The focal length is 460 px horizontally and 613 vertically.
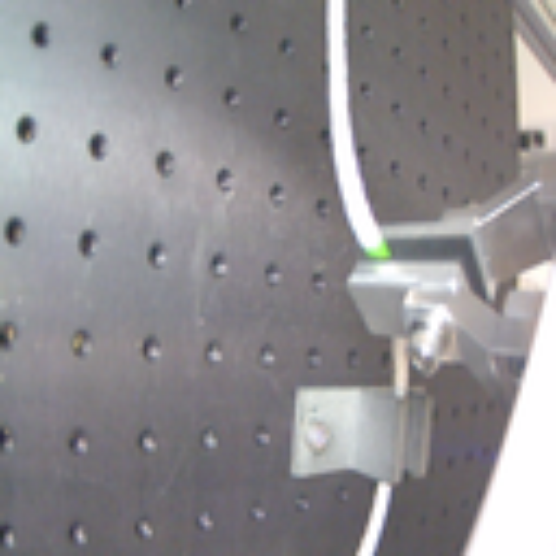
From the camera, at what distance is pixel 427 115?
24.7 cm

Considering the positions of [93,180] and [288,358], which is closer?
[93,180]

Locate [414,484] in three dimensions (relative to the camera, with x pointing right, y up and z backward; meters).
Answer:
(0.079, -0.086, -0.245)

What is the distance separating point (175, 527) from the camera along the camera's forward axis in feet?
0.526

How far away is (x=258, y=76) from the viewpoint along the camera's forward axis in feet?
0.588

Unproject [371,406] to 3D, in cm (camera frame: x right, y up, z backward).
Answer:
(4.3, -4.2, -20.4)

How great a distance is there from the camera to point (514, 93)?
0.319 m

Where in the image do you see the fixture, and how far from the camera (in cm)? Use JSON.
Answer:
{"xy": [358, 432], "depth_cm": 20.8}

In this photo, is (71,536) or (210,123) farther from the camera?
(210,123)

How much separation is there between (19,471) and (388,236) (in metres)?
0.131

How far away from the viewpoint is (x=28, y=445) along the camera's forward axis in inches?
5.12

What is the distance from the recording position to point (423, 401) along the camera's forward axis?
0.204 metres

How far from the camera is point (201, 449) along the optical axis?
16.7 cm

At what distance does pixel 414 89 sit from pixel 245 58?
11.0 centimetres

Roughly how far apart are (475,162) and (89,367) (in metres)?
0.247

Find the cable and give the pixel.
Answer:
(345,154)

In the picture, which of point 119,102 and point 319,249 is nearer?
point 119,102

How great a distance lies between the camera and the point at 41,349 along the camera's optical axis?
13.3 centimetres

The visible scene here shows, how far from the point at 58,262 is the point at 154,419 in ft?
0.171
